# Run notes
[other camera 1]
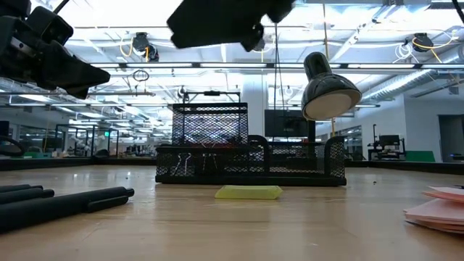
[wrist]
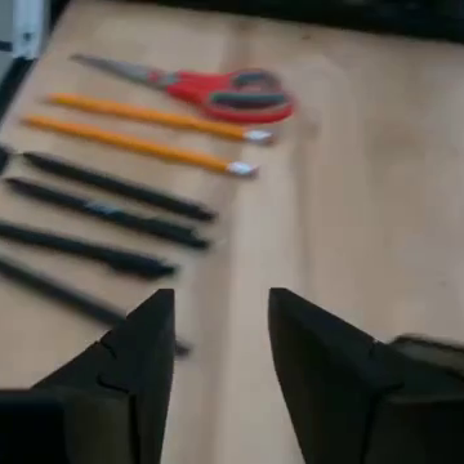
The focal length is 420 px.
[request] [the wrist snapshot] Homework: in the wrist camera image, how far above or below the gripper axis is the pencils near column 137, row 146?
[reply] 9 mm up
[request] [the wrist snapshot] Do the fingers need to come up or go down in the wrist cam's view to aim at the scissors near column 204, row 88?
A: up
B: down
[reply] A: up
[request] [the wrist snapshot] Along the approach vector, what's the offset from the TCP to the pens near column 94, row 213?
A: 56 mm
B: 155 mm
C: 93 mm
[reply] B: 155 mm
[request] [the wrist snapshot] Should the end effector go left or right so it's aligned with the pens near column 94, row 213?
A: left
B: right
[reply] A: left
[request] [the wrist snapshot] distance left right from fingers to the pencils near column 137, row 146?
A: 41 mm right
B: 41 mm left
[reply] B: 41 mm left
